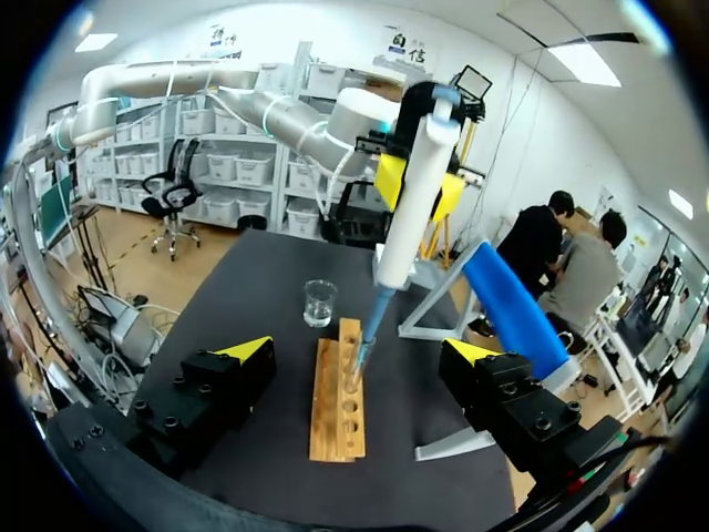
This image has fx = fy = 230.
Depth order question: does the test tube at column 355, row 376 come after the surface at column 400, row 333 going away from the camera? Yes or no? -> no
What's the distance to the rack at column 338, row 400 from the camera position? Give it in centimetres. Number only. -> 27.5
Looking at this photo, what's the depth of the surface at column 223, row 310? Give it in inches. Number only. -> 17.5
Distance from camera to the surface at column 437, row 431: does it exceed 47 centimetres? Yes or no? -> no
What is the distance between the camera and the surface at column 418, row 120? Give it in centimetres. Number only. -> 19.0
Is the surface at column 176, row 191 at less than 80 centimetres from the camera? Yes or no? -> no
